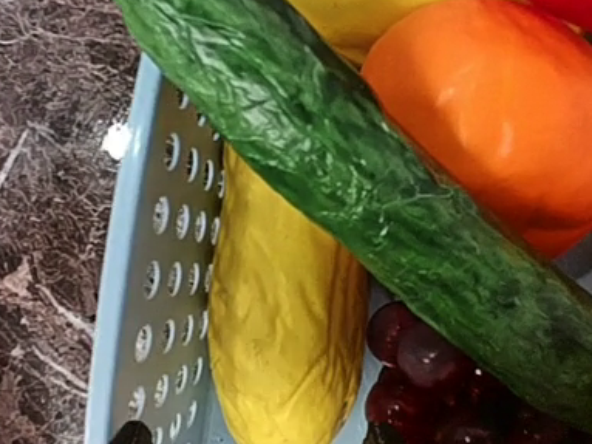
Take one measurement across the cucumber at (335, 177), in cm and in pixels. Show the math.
True size: about 2.1 cm
Edge pixels: (303, 212), (387, 123)
Size in the image = sqrt((387 - 303)^2 + (212 - 123)^2) = 122 px
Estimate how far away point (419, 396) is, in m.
0.122
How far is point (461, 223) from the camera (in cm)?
8.6
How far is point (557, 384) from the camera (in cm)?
8.7
